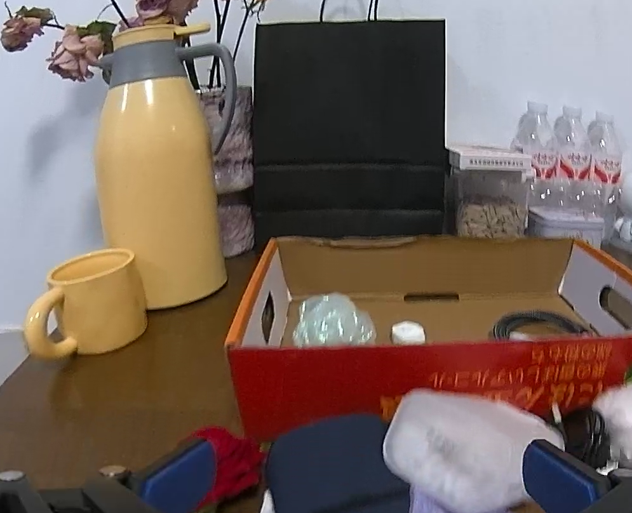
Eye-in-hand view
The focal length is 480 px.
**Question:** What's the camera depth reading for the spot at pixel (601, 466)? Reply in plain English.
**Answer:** Seen from the camera, the spot at pixel (601, 466) lies at a depth of 21.3 cm.

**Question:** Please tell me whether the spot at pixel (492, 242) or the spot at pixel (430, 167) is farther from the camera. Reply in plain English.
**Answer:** Comparing how far the spot at pixel (492, 242) and the spot at pixel (430, 167) are from the camera, the farther is the spot at pixel (430, 167).

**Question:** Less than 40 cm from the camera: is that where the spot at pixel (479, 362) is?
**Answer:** yes

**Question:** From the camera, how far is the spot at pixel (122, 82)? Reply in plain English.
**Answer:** The estimated depth of the spot at pixel (122, 82) from the camera is 46.0 cm.

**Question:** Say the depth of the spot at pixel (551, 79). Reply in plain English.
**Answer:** Along the camera's viewing axis, the spot at pixel (551, 79) is 65.9 cm out.

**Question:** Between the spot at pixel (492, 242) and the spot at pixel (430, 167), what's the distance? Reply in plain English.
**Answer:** The distance of the spot at pixel (492, 242) from the spot at pixel (430, 167) is about 17.6 cm.

